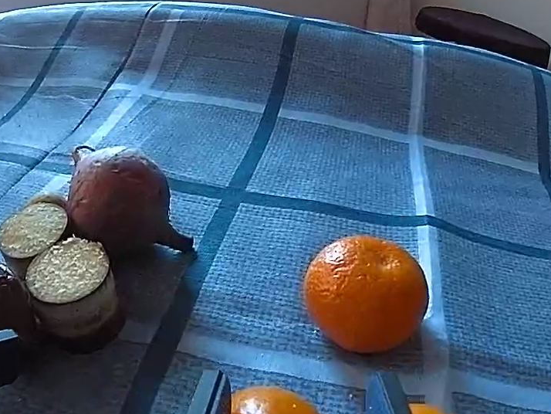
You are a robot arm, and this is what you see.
Prompt: An arrow drawn on the photo from the dark brown wrinkled fruit at <120, 191> to the orange at <364, 289> points which way horizontally, left or right?
Response: right

Prompt: Suppose the dark brown wrinkled fruit at <120, 191> is pushed on its right side, camera view. Does it slide toward the orange at <364, 289>?
Response: no

